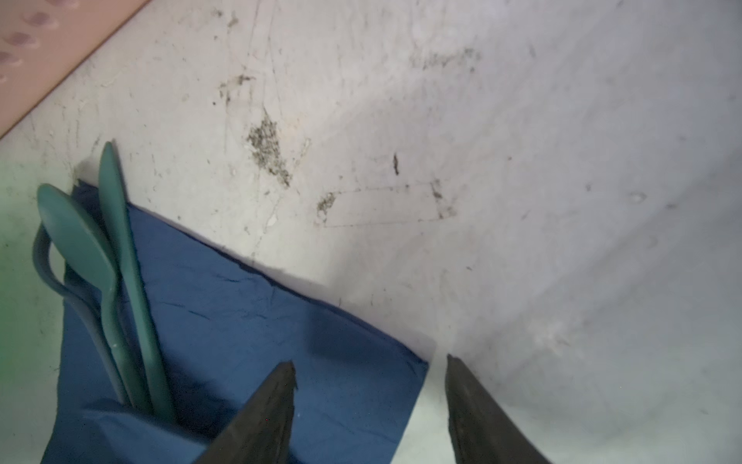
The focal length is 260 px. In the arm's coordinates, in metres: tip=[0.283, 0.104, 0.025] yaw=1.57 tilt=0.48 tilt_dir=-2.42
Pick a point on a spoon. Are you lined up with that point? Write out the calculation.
Spoon: at (75, 234)
Going straight down, the gripper lands at: (370, 359)
Error right in the image ≈ -0.152 m
Error up in the image ≈ 0.042 m
Image right, in the arm's axes = (cos(yaw), sin(yaw)) = (cos(1.57), sin(1.57)) = (0.001, 1.000)
Image up, in the arm's axes = (-sin(yaw), cos(yaw)) = (-1.000, 0.001)
Move = error right * image right + error up * image up = -0.152 * (0.001, 1.000) + 0.042 * (-1.000, 0.001) = (-0.042, -0.152) m
Target = tip + move = (0.283, 0.104) + (-0.042, -0.152) = (0.241, -0.048) m
Distance to move = sqrt((-0.042)^2 + (-0.152)^2) = 0.158 m
Lined up (within 0.02 m)? 0.158 >= 0.02, so no
